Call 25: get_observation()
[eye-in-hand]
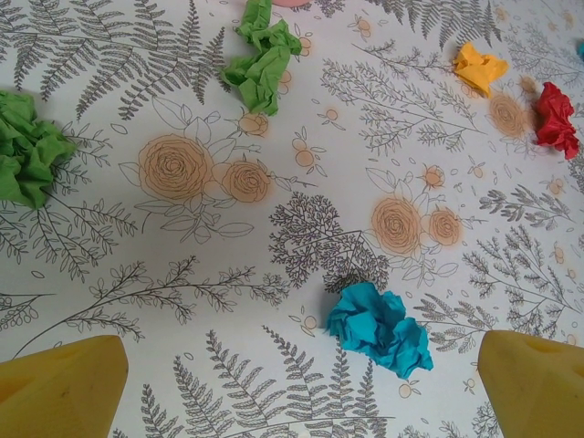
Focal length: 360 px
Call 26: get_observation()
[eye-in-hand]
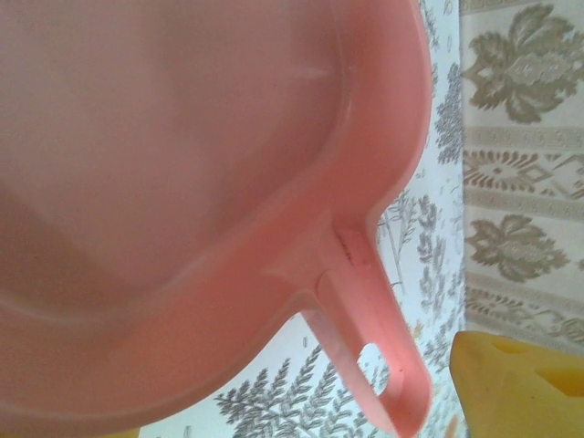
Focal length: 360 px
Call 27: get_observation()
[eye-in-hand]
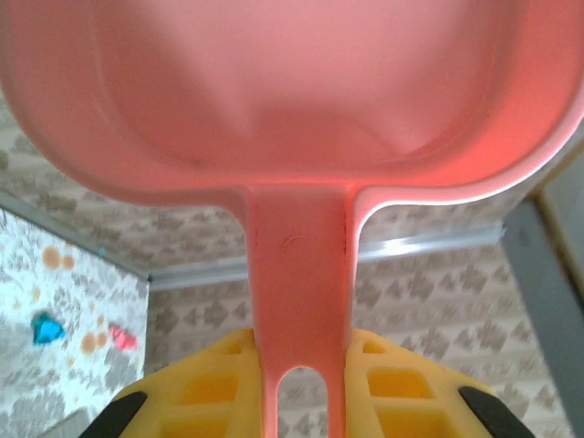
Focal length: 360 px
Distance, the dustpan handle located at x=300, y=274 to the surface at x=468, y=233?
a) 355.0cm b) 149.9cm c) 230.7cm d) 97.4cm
d
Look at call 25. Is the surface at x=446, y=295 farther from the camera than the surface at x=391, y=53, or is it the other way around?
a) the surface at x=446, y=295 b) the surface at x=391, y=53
b
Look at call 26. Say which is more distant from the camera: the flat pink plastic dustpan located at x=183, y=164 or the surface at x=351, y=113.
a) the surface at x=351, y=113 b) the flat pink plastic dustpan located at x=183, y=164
a
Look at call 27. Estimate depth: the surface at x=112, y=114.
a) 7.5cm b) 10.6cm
b
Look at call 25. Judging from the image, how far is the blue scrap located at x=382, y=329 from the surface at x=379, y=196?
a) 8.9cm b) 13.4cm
a
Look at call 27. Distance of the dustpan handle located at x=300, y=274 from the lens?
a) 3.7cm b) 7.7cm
b
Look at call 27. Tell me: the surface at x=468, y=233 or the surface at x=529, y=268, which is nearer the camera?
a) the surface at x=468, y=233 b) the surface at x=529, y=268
a
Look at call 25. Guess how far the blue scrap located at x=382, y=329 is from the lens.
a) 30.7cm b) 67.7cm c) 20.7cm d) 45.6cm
c
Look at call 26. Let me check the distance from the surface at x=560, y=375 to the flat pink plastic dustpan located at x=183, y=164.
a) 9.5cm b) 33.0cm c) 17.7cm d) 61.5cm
a
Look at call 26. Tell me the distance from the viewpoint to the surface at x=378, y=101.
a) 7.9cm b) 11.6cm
b
